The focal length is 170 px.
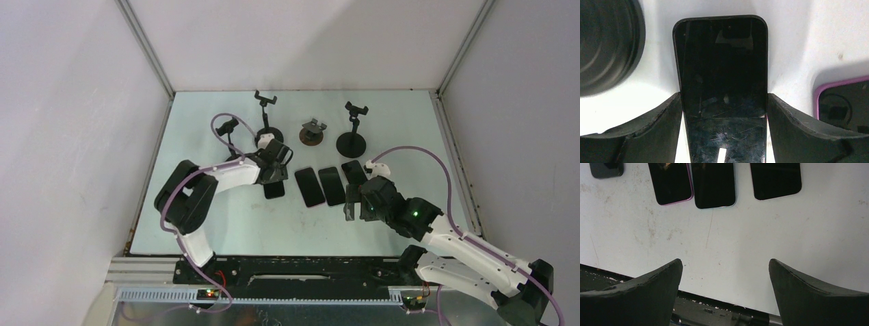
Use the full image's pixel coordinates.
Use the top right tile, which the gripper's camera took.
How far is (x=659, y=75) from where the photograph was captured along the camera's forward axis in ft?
0.484

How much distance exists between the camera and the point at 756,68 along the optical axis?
139mm

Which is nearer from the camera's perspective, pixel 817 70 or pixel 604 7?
pixel 604 7

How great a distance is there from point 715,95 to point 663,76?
0.047 m

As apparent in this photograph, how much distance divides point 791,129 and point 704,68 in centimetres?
8.4

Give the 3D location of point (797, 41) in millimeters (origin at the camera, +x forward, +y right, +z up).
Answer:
(144, 61, 33)

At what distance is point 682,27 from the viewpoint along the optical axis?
0.425ft

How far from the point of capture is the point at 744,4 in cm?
13.4

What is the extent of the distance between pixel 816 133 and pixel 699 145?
117mm

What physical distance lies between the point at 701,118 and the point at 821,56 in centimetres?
11.7

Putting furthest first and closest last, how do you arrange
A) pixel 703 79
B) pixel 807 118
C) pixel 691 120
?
pixel 703 79 > pixel 691 120 > pixel 807 118

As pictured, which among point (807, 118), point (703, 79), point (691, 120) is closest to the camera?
point (807, 118)

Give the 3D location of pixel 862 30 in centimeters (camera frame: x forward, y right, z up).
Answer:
(14.3, 11.8, 4.4)

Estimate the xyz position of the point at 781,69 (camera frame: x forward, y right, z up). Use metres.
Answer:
(0.150, 0.050, 0.011)

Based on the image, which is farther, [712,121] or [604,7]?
[712,121]

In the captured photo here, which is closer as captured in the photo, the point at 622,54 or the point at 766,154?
the point at 766,154

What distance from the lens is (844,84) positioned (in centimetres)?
14.7

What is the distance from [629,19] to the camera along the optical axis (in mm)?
124

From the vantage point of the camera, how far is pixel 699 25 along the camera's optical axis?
129mm

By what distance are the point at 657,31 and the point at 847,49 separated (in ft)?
0.528

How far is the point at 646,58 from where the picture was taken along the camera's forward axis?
14.3cm

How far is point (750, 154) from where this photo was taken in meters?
0.163
